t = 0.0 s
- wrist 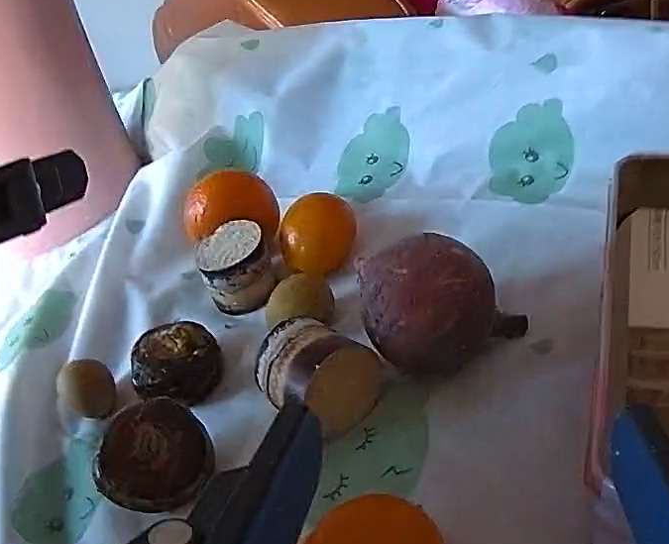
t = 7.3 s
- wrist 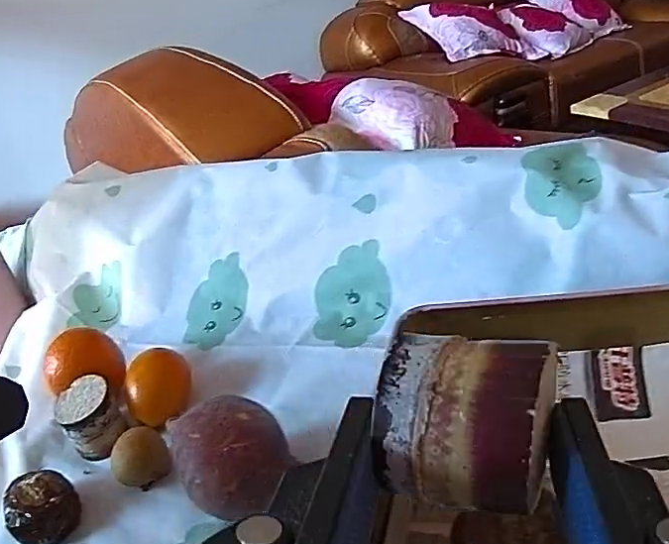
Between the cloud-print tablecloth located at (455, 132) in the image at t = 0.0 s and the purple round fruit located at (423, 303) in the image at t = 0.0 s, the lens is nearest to the purple round fruit.
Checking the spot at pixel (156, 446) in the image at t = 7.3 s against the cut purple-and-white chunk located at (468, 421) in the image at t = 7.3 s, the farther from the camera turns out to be the spot at pixel (156, 446) in the image at t = 7.3 s.
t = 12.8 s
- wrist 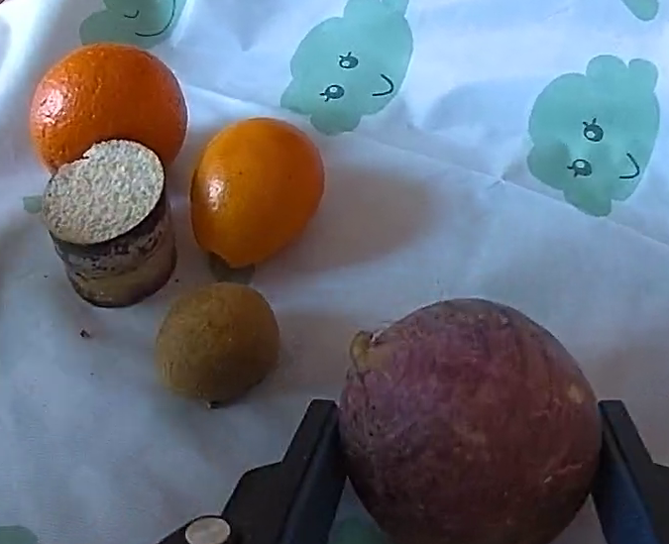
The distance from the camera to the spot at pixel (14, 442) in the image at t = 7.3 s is 12 inches.
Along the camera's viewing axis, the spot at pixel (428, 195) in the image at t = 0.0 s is 12 inches out.
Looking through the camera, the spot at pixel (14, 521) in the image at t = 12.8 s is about 5 inches away.
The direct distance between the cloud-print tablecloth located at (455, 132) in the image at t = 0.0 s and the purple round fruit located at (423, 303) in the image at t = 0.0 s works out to 6 inches.
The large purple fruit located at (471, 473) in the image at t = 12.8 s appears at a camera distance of 3 inches.
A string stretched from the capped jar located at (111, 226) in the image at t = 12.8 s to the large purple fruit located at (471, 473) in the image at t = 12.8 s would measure 4 inches.
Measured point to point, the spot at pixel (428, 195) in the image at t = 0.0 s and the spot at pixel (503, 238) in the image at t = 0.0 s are 2 inches apart.
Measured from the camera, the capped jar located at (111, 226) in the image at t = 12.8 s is 5 inches away.
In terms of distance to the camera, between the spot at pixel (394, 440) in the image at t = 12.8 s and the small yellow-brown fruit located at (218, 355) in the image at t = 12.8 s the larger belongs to the small yellow-brown fruit located at (218, 355) in the image at t = 12.8 s.
